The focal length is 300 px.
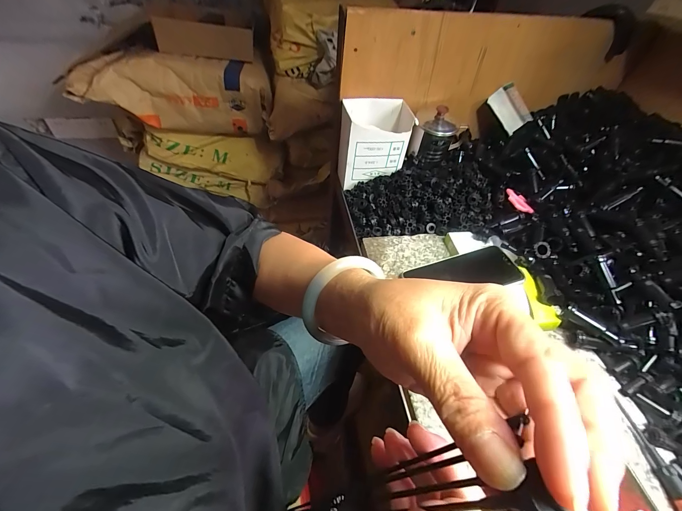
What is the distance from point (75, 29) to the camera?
3.616 ft

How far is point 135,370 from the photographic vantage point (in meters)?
0.18

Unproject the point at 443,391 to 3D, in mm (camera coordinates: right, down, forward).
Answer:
(39, 51, 111)

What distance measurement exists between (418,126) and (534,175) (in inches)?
8.95

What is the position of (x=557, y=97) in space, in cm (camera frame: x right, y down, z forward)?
(45.4, -33.0, 61.8)

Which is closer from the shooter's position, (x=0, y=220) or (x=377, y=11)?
(x=0, y=220)

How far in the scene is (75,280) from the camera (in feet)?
0.55

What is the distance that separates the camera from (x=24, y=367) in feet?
0.46

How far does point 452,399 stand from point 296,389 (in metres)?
0.43

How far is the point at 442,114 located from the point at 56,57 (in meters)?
1.57

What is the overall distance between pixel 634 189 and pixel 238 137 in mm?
1042

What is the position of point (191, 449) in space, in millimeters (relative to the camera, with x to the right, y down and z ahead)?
(-109, 142, 215)

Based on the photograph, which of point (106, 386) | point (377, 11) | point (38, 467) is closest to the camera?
point (38, 467)

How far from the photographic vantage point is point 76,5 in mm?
1057

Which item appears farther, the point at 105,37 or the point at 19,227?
the point at 105,37

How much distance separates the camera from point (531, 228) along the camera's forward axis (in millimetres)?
482

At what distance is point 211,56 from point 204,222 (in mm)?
892

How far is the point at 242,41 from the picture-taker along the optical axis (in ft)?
2.94

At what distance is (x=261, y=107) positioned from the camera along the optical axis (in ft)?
2.92

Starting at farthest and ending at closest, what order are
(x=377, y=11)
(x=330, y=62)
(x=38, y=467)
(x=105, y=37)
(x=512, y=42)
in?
(x=105, y=37) → (x=330, y=62) → (x=512, y=42) → (x=377, y=11) → (x=38, y=467)

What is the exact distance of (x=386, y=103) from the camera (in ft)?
1.80

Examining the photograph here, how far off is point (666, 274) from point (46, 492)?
2.022ft

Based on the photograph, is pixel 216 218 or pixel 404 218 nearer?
pixel 216 218
